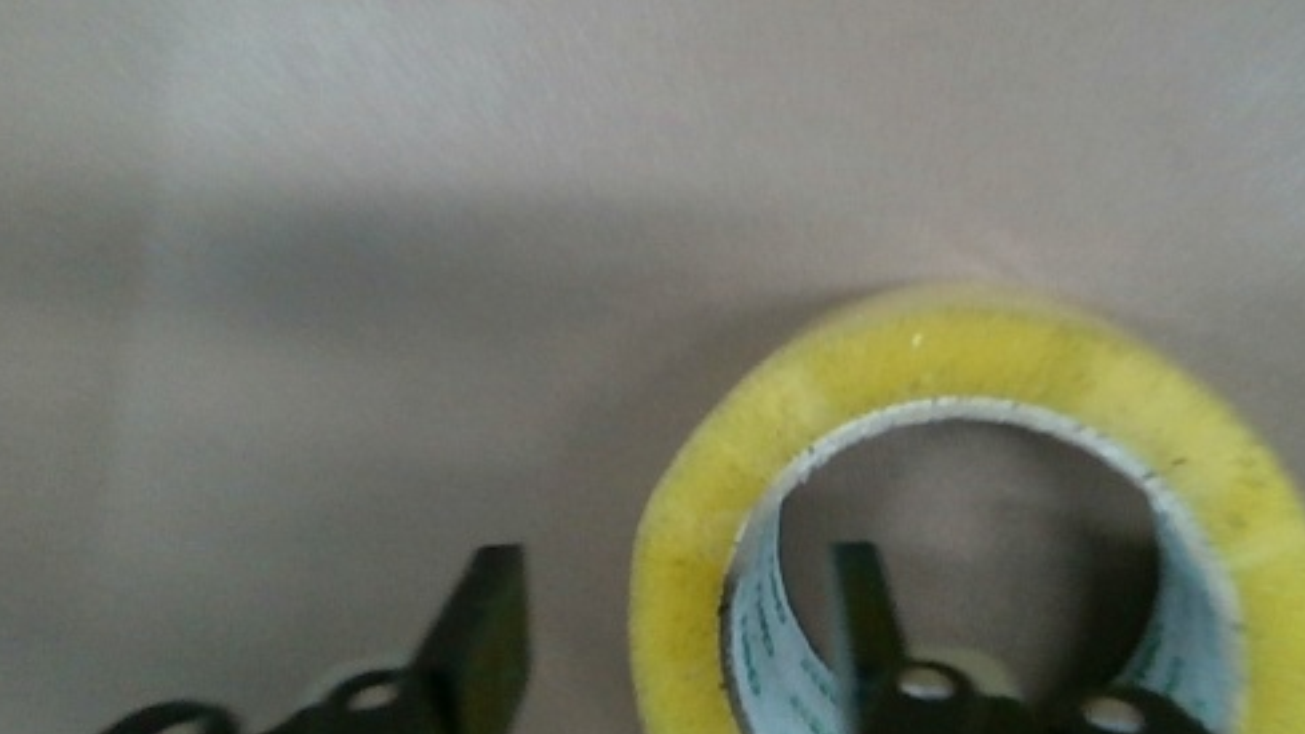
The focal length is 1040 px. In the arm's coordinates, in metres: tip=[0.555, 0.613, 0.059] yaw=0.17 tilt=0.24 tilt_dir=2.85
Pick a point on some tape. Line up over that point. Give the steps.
Tape: at (687, 599)
Going straight down, the gripper lands at: (693, 569)
Offset right in the image: about -0.001 m
Offset up in the image: about -0.006 m
Image right, in the arm's axes = (cos(yaw), sin(yaw)) = (cos(0.17), sin(0.17)) = (0.986, 0.169)
Image up, in the arm's axes = (-sin(yaw), cos(yaw)) = (-0.169, 0.986)
Move = offset right * image right + offset up * image up = -0.001 * (0.986, 0.169) + (-0.006) * (-0.169, 0.986) = (0.000, -0.006) m
Target = tip + move = (0.555, 0.613) + (0.000, -0.006) = (0.555, 0.607) m
Length of the move = sqrt(0.000^2 + (-0.006)^2) = 0.006 m
Lined up before moving (within 0.02 m)? 0.006 < 0.02, so yes
